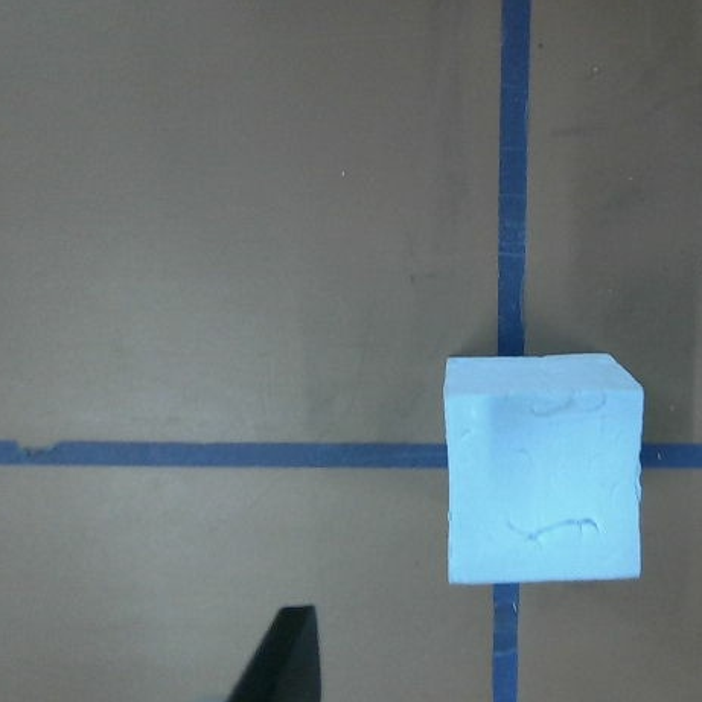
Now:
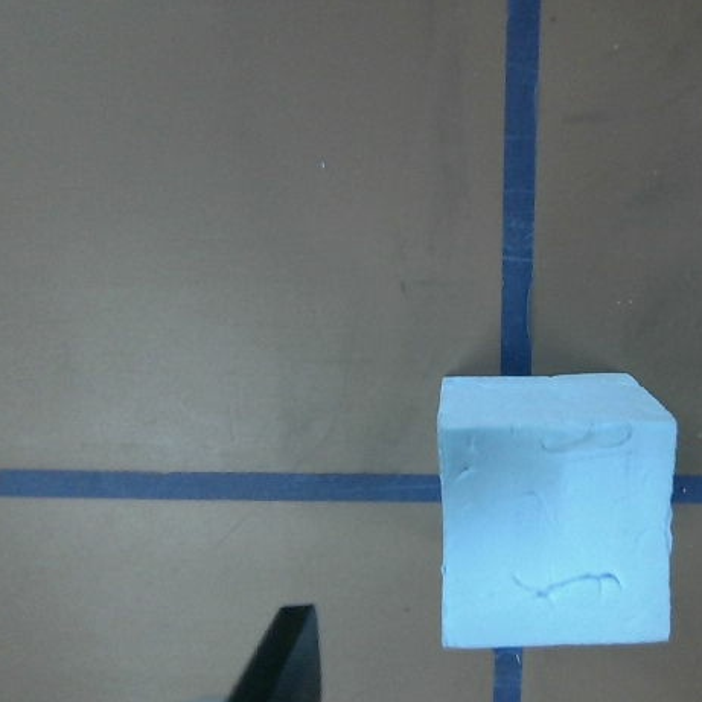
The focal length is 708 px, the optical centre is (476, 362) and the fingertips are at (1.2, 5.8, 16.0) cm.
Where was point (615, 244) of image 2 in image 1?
[597, 241]
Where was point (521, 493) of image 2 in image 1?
[514, 451]
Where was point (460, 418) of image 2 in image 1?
[463, 389]
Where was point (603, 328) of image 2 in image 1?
[587, 314]
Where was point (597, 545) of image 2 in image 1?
[578, 496]
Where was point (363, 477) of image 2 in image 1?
[378, 446]
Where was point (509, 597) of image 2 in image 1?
[505, 540]
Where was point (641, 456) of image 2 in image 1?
[614, 419]
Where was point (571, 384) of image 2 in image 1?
[558, 362]
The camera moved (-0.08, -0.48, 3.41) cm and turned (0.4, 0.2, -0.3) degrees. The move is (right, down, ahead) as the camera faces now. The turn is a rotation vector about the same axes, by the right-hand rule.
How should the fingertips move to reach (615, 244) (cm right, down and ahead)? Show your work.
Match in image 1: (597, 241)
Lens distortion: small
Without the rotation = (597, 241) rotated by (-0.4, -0.2, 0.3) degrees = (595, 247)
Disparity in x = 595 - 615 = -20 px
Pixels from centre = 595 - 476 = 119 px
Depth = (focal length * move right - pixels from centre * move ahead) / disparity = (708 * (-0.08) - 119 * 3.41) / (-20) = (-56.64 - 405.79) / (-20) = -462.43 / (-20) = 23.1 cm
Right of the camera = (x - centre x) * depth / focal length = (615 - 476) * 23.1 / 708 = 4.5 cm
Down from the camera = (y - centre y) * depth / focal length = (244 - 362) * 23.1 / 708 = -3.9 cm
From the fingertips = (right, down, depth) - fingertips = (4.5, -3.9, 23.1) - (1.2, 5.8, 16.0) = (3.3, -9.7, 7.1) cm
Between the fingers? no
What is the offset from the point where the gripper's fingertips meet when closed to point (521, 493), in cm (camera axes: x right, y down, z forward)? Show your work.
Match in image 1: (514, 451)
Lens distortion: small
Without the rotation = (514, 451) rotated by (-0.4, -0.2, 0.3) degrees = (511, 456)
Disparity in y = 456 - 493 = -37 px
Pixels from centre = 456 - 362 = 94 px
Depth = (focal length * move down - pixels from centre * move ahead) / disparity = (708 * (-0.48) - 94 * 3.41) / (-37) = (-339.84 - 320.54) / (-37) = -660.38 / (-37) = 17.8 cm
Right of the camera = (x - centre x) * depth / focal length = (521 - 476) * 17.8 / 708 = 1.1 cm
Down from the camera = (y - centre y) * depth / focal length = (493 - 362) * 17.8 / 708 = 3.3 cm
From the fingertips = (right, down, depth) - fingertips = (1.1, 3.3, 17.8) - (1.2, 5.8, 16.0) = (-0.1, -2.5, 1.8) cm
Between the fingers? no
